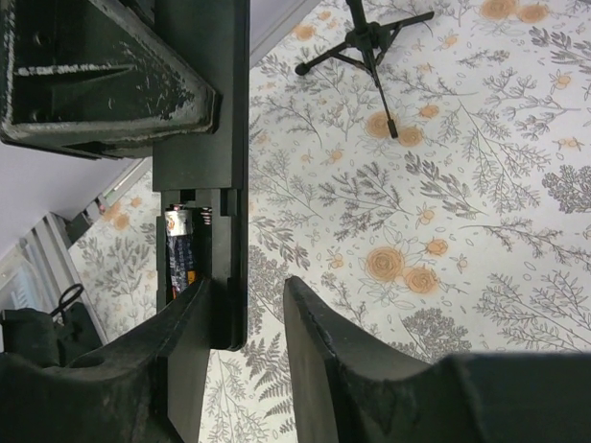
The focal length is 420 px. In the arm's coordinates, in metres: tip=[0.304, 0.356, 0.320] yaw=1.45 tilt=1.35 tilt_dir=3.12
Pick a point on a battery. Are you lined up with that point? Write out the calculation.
Battery: at (178, 218)
Going straight down, the gripper lands at: (247, 285)
Error right in the image ≈ -0.014 m
Error up in the image ≈ 0.019 m
Image right, in the arm's axes = (cos(yaw), sin(yaw)) = (cos(1.45), sin(1.45)) = (0.121, 0.993)
Image up, in the arm's axes = (-sin(yaw), cos(yaw)) = (-0.993, 0.121)
Move = error right × image right + error up × image up = -0.014 × (0.121, 0.993) + 0.019 × (-0.993, 0.121) = (-0.021, -0.012) m
Goal = tip + move = (0.304, 0.356) + (-0.021, -0.012) = (0.283, 0.344) m
Length of the move = √((-0.021)² + (-0.012)²) = 0.024 m
Lined up (within 0.02 m)? 0.024 ≥ 0.02, so no
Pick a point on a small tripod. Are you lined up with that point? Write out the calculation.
Small tripod: at (371, 35)
Going straight down, the gripper lands at: (247, 285)
Error right in the image ≈ 0.048 m
Error up in the image ≈ 0.375 m
Image right, in the arm's axes = (cos(yaw), sin(yaw)) = (cos(1.45), sin(1.45)) = (0.121, 0.993)
Image up, in the arm's axes = (-sin(yaw), cos(yaw)) = (-0.993, 0.121)
Move = error right × image right + error up × image up = 0.048 × (0.121, 0.993) + 0.375 × (-0.993, 0.121) = (-0.367, 0.093) m
Goal = tip + move = (0.304, 0.356) + (-0.367, 0.093) = (-0.063, 0.449) m
Length of the move = √((-0.367)² + 0.093²) = 0.379 m
Lined up (within 0.02 m)? 0.379 ≥ 0.02, so no
